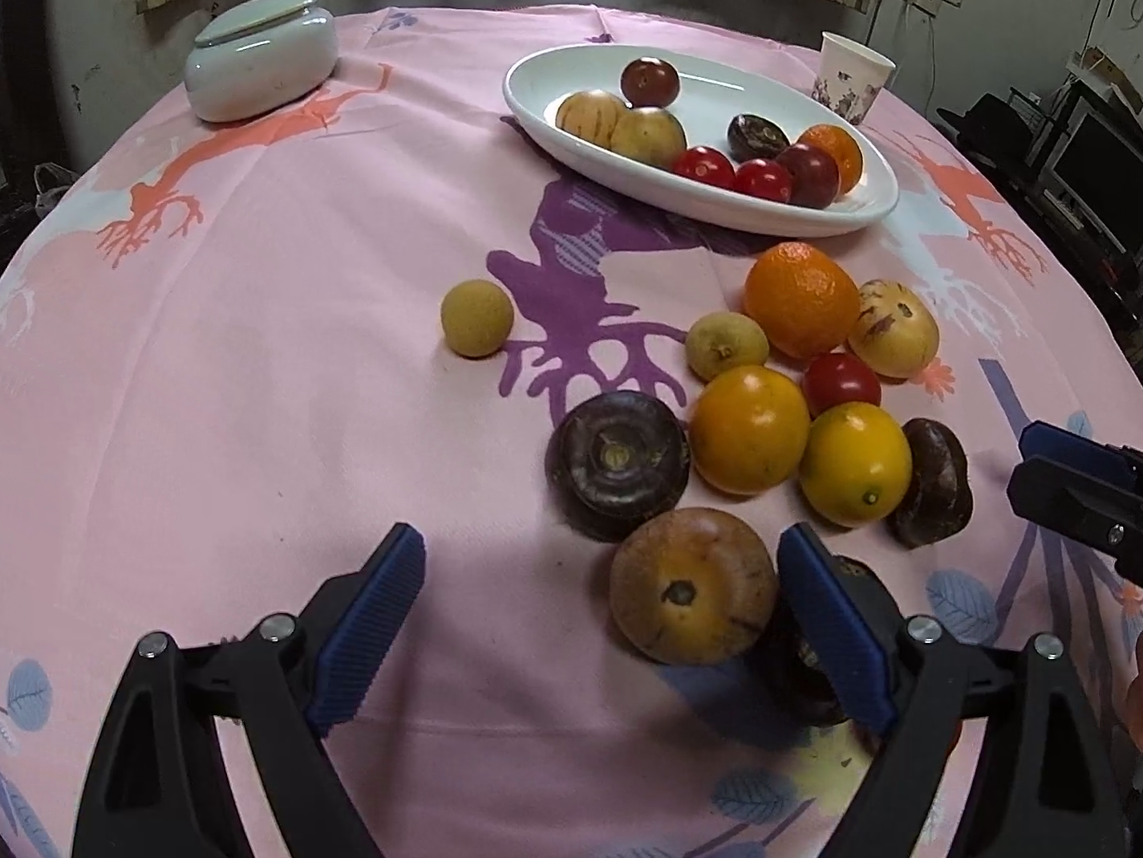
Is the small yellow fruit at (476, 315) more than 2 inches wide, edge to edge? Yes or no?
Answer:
no
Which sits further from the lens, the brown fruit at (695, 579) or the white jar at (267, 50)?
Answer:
the white jar
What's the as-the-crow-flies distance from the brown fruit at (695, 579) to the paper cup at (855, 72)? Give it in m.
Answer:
0.431 metres
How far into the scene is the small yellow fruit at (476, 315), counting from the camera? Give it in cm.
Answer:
15.8 centimetres
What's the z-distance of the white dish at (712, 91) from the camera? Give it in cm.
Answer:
33.7 centimetres
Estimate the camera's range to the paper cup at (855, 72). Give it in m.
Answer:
0.317 metres
